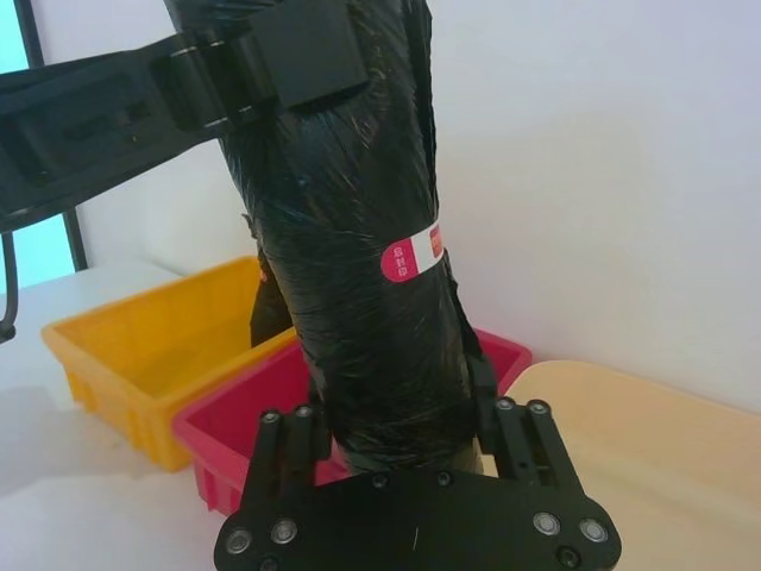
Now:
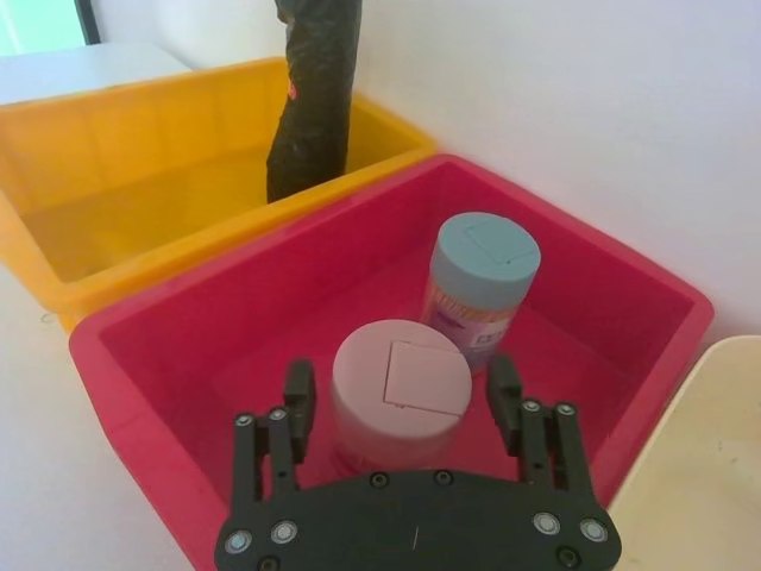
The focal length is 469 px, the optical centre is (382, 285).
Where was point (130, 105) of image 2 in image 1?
[153, 302]
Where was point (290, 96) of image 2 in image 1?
[262, 280]
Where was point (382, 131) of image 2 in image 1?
hidden
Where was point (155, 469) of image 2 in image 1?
[236, 471]
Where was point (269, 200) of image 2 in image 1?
[253, 345]
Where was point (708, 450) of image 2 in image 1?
hidden
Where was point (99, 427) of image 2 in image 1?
[170, 502]
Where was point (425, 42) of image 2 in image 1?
hidden
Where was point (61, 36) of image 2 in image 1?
[51, 266]
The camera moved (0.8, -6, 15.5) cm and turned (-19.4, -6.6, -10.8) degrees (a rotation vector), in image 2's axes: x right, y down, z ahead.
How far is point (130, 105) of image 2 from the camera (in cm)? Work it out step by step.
Match in image 1: (153, 302)
Lens distortion: small
Corrected for the turn = (153, 302) rotated by (19.4, 6.6, 10.8) degrees = (221, 103)
Disparity in x = 221 - 130 = 91 px
Pixels from centre = 221 - 382 = -161 px
Depth = (focal length * move right - pixels from centre * move ahead) / disparity = (469 * 0.8 - (-161) * 15.5) / 91 = (375.2 - (-2495.5)) / 91 = 2870.7 / 91 = 31.5 cm
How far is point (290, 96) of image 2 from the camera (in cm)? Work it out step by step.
Match in image 1: (262, 280)
Lens distortion: small
Corrected for the turn = (262, 280) rotated by (19.4, 6.6, 10.8) degrees = (331, 98)
Disparity in x = 331 - 290 = 41 px
Pixels from centre = 331 - 382 = -51 px
Depth = (focal length * move right - pixels from centre * move ahead) / disparity = (469 * 0.8 - (-51) * 15.5) / 41 = (375.2 - (-790.5)) / 41 = 1165.7 / 41 = 28.4 cm
